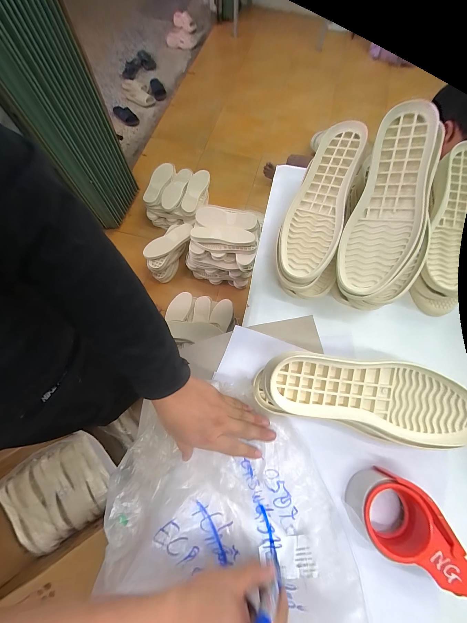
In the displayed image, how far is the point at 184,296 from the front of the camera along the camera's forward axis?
108.3cm

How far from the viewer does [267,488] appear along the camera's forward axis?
1.130ft

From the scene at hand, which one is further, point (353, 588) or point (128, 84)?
point (128, 84)

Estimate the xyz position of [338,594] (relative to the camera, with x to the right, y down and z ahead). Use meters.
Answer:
(0.121, 0.327, 0.276)

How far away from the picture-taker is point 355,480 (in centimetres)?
35.3

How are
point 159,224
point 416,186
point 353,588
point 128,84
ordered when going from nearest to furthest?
point 353,588 → point 416,186 → point 159,224 → point 128,84

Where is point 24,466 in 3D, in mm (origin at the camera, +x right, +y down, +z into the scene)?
(-774, 573, 886)

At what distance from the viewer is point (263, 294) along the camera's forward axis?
45.5 centimetres

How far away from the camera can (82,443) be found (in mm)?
921

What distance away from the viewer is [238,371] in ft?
1.349

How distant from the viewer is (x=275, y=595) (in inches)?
10.40

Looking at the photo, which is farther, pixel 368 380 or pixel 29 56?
pixel 29 56

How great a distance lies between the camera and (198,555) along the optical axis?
1.021ft

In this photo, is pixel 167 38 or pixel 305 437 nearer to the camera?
pixel 305 437

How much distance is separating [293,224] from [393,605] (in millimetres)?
556

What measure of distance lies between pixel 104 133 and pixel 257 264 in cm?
94.7

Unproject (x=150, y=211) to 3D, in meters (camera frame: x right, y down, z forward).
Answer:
(-0.437, -0.528, 1.260)

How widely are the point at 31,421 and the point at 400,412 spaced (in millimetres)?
525

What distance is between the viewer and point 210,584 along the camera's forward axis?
261mm

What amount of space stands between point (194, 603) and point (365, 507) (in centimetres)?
22.6

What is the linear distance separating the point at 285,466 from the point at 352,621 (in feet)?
0.491

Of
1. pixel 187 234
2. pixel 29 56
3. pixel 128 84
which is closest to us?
pixel 29 56

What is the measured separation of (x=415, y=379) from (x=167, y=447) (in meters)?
0.377
